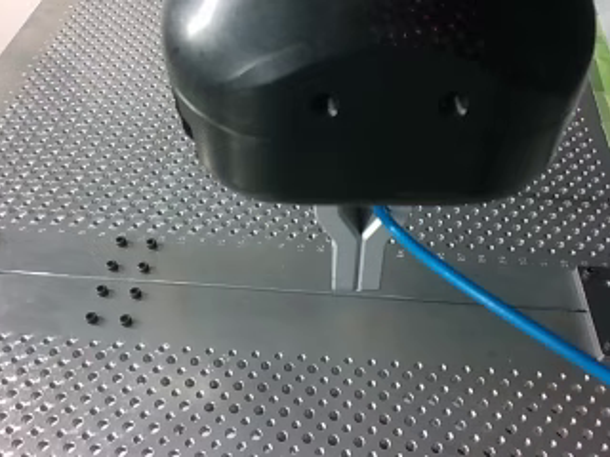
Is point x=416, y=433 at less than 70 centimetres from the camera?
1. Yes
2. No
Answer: 1. Yes
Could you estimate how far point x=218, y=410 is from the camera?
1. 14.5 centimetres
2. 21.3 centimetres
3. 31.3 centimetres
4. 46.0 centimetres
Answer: 4. 46.0 centimetres
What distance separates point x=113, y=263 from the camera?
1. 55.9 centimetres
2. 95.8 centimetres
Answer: 1. 55.9 centimetres
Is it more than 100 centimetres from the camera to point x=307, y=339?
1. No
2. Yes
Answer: 1. No
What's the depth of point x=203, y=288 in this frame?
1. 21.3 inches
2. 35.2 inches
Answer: 1. 21.3 inches
